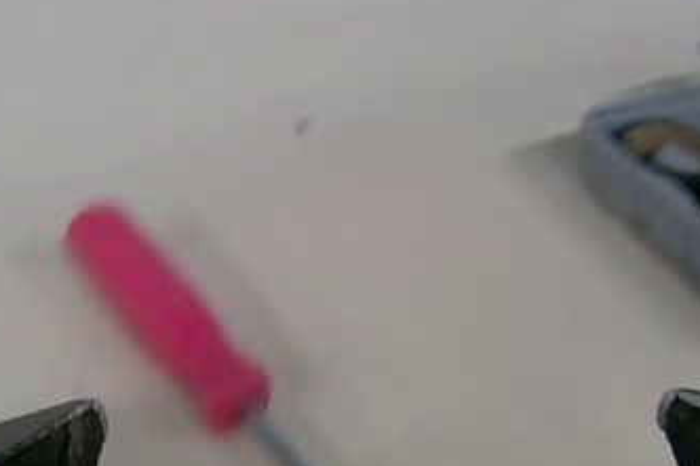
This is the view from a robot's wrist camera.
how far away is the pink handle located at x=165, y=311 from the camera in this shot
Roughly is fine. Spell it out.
Twenty-two centimetres
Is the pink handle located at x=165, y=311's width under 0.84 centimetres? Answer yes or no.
No
